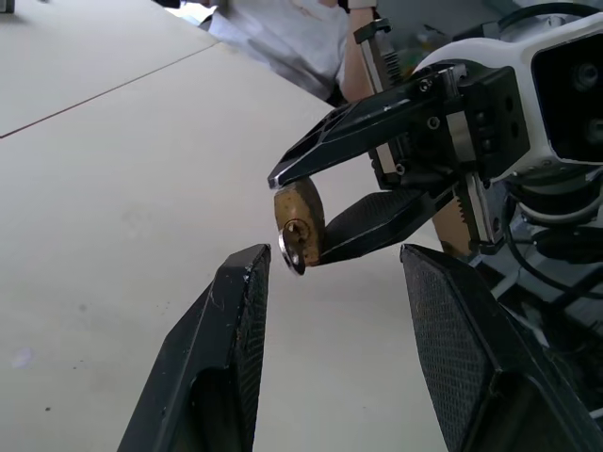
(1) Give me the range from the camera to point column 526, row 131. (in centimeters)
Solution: 13.7 cm, roughly.
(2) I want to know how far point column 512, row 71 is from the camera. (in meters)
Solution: Around 0.128 m.
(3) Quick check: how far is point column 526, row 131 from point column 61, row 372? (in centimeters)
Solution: The distance is about 21.3 cm.
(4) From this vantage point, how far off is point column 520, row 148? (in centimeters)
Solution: It's about 13.6 cm away.
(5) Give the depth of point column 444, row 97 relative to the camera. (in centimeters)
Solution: 12.5 cm or so.
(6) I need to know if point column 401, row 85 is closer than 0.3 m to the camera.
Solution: Yes
